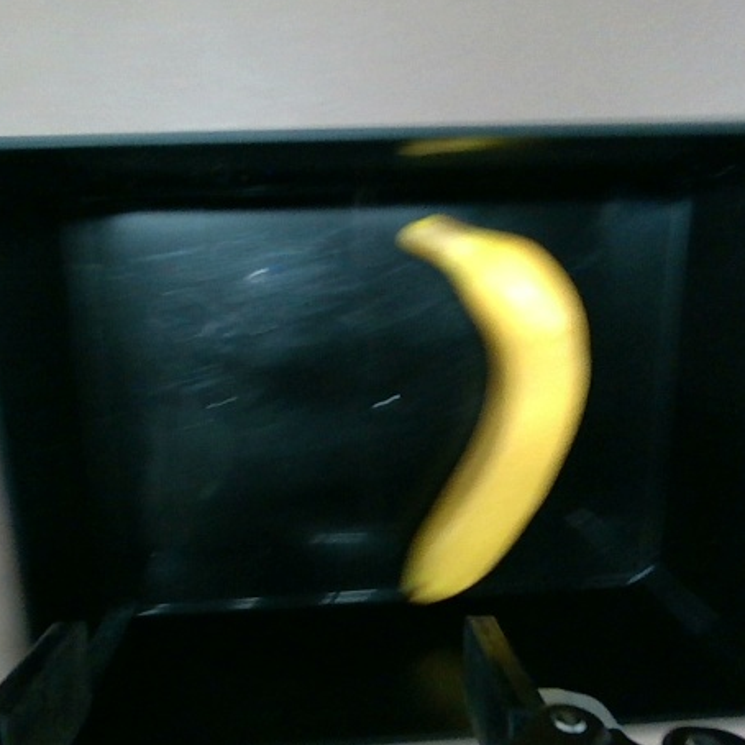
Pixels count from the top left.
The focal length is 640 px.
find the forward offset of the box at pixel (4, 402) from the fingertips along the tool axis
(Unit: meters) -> 0.073
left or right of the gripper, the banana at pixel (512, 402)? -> right
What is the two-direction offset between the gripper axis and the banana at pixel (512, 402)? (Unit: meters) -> 0.100 right; 0.046 up
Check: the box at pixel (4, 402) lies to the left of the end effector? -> yes
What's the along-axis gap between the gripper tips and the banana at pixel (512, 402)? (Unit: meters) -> 0.137
